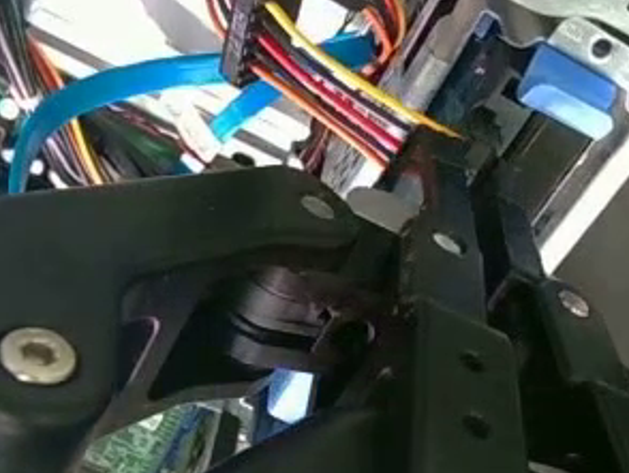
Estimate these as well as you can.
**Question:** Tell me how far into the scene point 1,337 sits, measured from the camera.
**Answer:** It's 73 mm away.

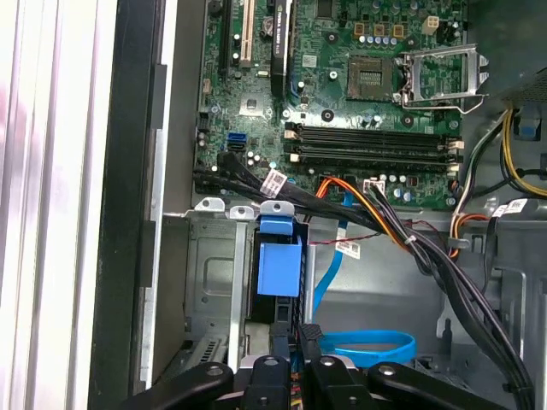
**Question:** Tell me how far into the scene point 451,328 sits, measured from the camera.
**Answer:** It's 268 mm away.

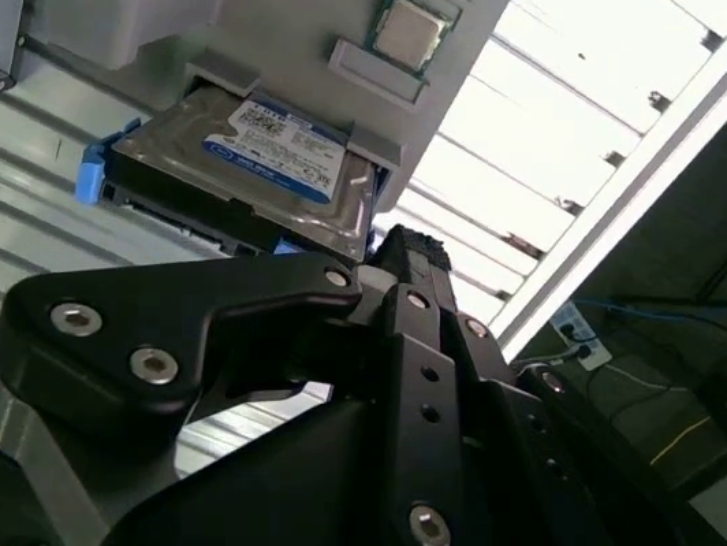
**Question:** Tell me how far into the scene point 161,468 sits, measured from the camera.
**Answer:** It's 71 mm away.

